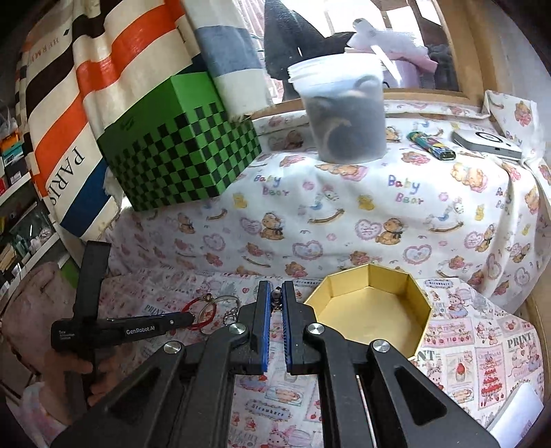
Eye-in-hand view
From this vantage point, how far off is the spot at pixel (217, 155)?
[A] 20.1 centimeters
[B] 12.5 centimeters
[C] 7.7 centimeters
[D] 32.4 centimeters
A
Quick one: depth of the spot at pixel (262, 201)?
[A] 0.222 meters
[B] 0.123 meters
A
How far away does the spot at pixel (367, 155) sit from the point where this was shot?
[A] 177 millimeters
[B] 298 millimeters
A
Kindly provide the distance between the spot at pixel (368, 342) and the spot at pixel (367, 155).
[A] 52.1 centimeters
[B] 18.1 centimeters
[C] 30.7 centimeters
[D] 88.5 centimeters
B
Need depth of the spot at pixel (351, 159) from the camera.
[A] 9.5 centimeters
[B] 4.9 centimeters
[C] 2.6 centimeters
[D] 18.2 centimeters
D
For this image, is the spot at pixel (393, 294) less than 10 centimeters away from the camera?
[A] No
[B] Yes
A
